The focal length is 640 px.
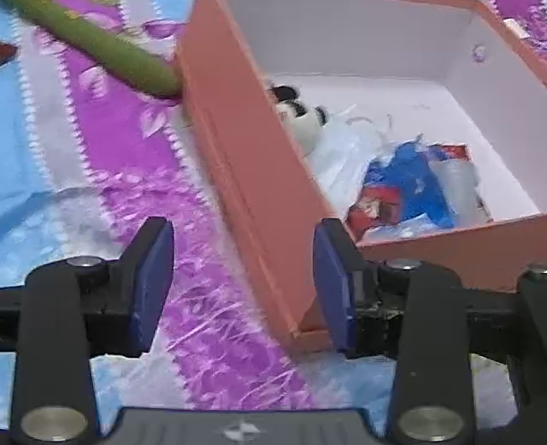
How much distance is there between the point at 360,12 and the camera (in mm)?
629

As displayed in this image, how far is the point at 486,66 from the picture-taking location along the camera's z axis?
27.07 inches

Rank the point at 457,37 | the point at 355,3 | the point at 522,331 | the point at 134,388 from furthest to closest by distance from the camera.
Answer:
1. the point at 457,37
2. the point at 355,3
3. the point at 134,388
4. the point at 522,331

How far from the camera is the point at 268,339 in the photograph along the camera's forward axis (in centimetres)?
42.7

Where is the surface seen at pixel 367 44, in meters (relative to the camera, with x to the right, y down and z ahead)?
(0.103, -0.189, 0.668)

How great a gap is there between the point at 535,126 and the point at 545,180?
0.194ft

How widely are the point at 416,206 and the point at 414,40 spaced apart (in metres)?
0.266

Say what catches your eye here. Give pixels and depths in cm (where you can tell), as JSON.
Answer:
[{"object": "orange box", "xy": [273, 164], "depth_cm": 42.7}, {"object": "panda plush", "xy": [298, 113]}]

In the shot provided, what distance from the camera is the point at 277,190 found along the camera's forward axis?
1.401 ft

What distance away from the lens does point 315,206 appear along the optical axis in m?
0.381

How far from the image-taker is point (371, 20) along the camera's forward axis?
2.109ft

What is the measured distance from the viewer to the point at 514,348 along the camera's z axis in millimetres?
100

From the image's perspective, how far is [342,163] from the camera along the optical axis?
53.8 cm

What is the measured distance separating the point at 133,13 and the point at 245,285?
342 millimetres

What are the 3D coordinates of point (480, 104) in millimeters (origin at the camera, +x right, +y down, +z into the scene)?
(240, -128, 702)

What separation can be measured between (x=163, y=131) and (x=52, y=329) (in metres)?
0.478

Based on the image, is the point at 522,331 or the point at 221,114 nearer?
the point at 522,331

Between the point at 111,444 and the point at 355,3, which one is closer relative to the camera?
the point at 111,444
